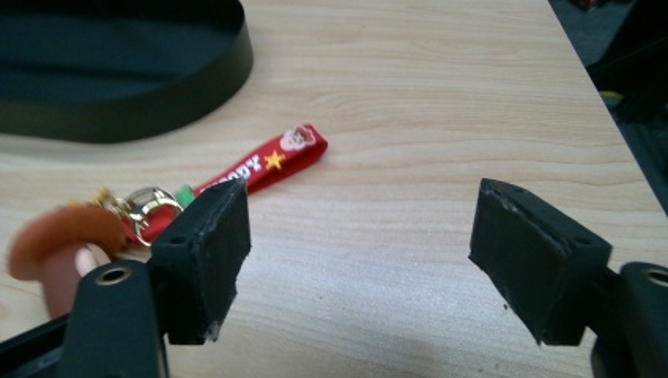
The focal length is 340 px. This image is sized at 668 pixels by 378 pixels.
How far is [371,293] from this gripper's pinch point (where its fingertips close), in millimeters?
45

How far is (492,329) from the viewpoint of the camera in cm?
12.9

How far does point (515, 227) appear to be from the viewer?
7.9 cm

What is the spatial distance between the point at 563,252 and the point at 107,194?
192 millimetres

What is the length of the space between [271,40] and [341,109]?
0.101m

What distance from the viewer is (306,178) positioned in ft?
0.582

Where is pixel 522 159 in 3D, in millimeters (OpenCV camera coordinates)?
(101, -15, 183)

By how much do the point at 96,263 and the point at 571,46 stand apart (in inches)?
12.62

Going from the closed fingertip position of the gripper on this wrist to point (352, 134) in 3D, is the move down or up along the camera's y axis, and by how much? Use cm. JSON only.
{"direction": "up", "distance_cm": 3.8}

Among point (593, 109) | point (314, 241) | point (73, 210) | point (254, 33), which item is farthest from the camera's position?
point (254, 33)

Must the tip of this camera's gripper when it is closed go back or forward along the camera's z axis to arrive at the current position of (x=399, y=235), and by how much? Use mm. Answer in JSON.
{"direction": "forward", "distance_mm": 43}

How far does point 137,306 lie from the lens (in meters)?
0.056

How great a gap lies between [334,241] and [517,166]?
0.347 feet

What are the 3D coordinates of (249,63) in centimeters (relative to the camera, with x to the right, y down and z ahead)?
(-5.8, -8.7, 23.7)

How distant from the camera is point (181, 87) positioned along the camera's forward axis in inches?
7.39

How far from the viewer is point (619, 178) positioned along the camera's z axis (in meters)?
0.173

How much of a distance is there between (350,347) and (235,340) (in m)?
0.043

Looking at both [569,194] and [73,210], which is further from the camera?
[569,194]

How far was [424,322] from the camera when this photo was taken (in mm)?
131

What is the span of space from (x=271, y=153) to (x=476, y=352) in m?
0.123

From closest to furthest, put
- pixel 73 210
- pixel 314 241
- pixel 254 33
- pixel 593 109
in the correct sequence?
pixel 73 210 → pixel 314 241 → pixel 593 109 → pixel 254 33

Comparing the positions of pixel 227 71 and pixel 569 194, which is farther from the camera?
pixel 227 71

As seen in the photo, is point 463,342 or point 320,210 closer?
point 463,342

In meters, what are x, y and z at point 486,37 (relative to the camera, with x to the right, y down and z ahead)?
(0.118, -0.117, 0.263)

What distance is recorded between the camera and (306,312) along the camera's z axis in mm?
134

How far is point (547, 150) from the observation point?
187 millimetres

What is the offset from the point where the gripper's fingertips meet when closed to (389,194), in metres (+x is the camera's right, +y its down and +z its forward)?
(0.019, -0.004, 0.058)
